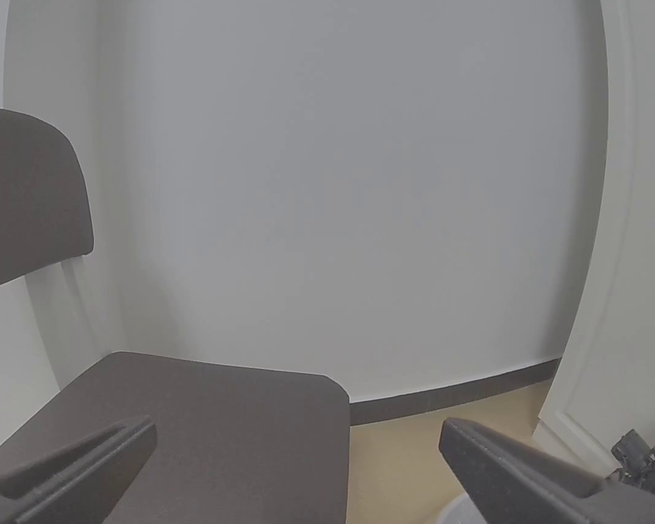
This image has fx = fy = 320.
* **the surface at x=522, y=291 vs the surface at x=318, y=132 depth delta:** 24 cm
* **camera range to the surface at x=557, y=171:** 77 cm
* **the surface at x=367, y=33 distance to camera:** 57 cm
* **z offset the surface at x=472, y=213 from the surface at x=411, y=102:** 11 cm
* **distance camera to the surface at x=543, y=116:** 71 cm
